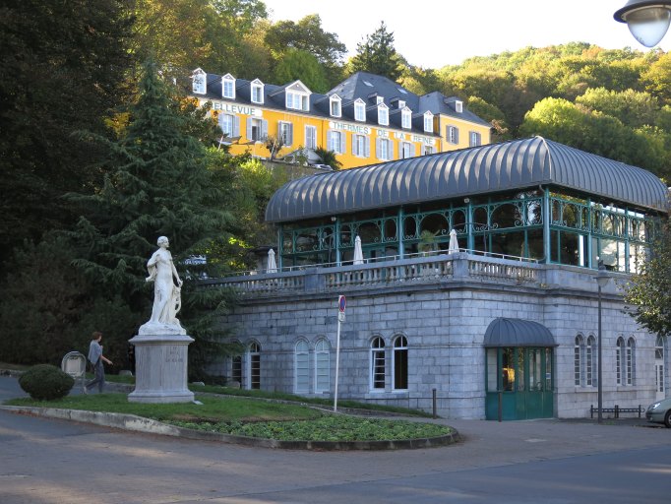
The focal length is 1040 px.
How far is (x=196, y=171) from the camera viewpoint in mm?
36562

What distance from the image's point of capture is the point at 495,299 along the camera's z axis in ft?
105

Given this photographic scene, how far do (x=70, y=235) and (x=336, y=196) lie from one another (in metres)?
11.4

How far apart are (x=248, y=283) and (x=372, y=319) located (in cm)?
615

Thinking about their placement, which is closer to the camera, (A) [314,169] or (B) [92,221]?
(B) [92,221]

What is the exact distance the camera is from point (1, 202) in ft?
114

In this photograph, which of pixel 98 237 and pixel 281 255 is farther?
pixel 281 255

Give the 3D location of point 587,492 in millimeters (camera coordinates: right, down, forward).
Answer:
(3365, 3208, 13820)

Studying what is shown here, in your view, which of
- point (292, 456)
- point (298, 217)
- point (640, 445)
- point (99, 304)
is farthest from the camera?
point (298, 217)

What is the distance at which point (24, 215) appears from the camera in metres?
36.0

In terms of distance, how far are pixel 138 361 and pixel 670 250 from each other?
18.1 meters

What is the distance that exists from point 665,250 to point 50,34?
74.0 feet

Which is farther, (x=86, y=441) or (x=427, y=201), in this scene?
(x=427, y=201)

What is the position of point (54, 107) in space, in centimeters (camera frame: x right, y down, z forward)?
(-964, -495, 3556)

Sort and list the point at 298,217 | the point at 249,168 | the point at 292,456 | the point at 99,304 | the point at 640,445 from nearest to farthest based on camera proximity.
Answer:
the point at 292,456
the point at 640,445
the point at 99,304
the point at 298,217
the point at 249,168

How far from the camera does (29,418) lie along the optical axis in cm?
2091

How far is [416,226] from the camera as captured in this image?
39.6m

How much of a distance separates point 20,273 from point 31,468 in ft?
64.2

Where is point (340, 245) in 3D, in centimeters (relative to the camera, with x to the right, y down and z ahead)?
(22, -26, 4212)

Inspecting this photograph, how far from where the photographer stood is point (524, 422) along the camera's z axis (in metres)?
29.3

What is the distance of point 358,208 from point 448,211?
13.1ft

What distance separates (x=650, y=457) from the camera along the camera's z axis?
63.5 feet

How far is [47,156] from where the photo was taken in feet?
118
